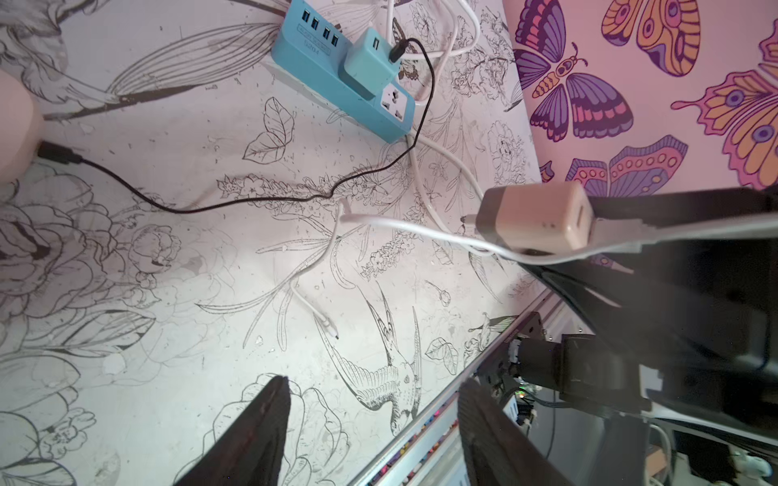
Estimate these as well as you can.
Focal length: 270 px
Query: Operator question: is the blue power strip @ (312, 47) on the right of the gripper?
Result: no
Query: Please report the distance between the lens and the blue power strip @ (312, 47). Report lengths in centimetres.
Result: 25.1 centimetres.
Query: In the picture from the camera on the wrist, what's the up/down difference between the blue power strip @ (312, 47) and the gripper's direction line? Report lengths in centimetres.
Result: Moving 12.1 centimetres up aligns it.
